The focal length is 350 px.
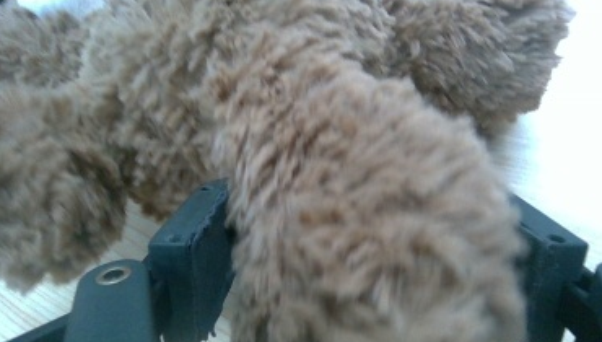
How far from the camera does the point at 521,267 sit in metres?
0.068

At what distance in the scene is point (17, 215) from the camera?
9.2 centimetres

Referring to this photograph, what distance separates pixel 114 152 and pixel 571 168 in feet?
0.641

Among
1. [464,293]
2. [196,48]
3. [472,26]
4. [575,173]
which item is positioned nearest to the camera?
[464,293]

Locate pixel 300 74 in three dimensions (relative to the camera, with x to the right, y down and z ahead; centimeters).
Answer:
(0.0, -2.2, 8.3)

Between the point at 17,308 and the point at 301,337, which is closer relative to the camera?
the point at 301,337

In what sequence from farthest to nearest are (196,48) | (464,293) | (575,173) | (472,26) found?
1. (575,173)
2. (472,26)
3. (196,48)
4. (464,293)

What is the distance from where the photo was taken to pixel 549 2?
119 millimetres

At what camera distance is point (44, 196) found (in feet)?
0.304

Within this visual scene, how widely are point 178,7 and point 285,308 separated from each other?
8.2 centimetres

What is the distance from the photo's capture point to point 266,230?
0.233ft

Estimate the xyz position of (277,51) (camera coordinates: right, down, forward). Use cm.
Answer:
(-0.6, -2.9, 8.6)

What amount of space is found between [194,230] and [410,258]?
4.1 centimetres

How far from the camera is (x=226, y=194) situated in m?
0.082

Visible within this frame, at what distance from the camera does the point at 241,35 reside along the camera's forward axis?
0.297 ft

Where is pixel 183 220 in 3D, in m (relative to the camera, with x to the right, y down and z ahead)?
(-0.024, 0.010, 0.074)

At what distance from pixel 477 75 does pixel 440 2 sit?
0.028 metres

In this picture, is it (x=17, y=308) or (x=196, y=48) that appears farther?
(x=17, y=308)

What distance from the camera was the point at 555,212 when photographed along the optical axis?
150 mm

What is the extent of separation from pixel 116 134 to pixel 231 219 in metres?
0.049

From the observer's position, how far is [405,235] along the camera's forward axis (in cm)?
6.3

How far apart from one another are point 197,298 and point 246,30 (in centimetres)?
6.5

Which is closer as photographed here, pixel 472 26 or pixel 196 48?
pixel 196 48
